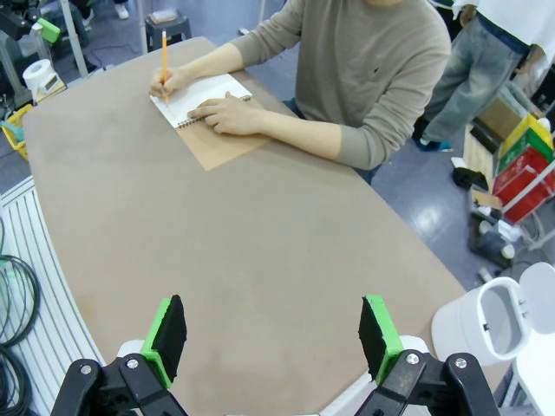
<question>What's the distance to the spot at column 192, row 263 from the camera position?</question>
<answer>It's roughly 51 cm from the lens.</answer>
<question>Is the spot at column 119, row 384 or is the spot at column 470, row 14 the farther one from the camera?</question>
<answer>The spot at column 470, row 14, it's more distant.</answer>
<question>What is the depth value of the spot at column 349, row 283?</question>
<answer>About 53 cm from the camera.</answer>
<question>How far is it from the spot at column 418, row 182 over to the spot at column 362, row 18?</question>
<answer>The distance is about 150 cm.</answer>
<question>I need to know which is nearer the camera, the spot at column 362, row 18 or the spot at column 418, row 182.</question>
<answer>Should be the spot at column 362, row 18.</answer>
